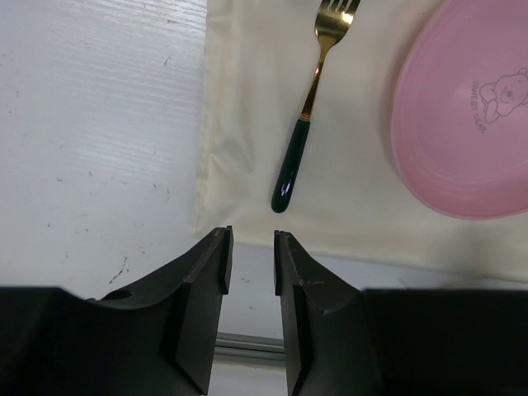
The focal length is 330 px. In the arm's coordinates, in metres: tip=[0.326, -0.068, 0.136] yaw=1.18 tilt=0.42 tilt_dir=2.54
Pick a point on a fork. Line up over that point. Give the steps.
Fork: at (336, 14)
Where the gripper would land: (243, 151)
Offset right in the image ≈ 0.063 m
Offset up in the image ≈ 0.095 m
Image right, in the arm's axes = (cos(yaw), sin(yaw)) = (cos(1.18), sin(1.18)) = (0.381, 0.925)
Image up, in the arm's axes = (-sin(yaw), cos(yaw)) = (-0.925, 0.381)
Move = offset right × image right + offset up × image up = 0.063 × (0.381, 0.925) + 0.095 × (-0.925, 0.381) = (-0.064, 0.094) m
New position = tip + move = (0.326, -0.068) + (-0.064, 0.094) = (0.262, 0.026) m
Distance to move = √((-0.064)² + 0.094²) = 0.114 m
Already lined up (within 0.02 m)? 0.114 ≥ 0.02, so no
